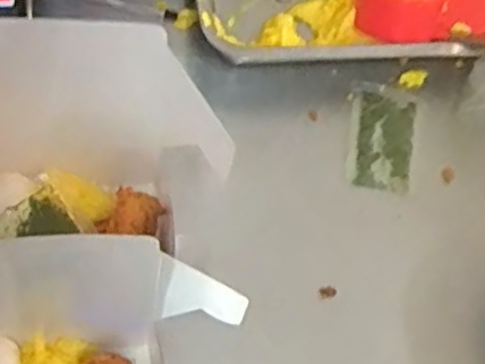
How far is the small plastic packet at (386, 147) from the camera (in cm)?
62.5
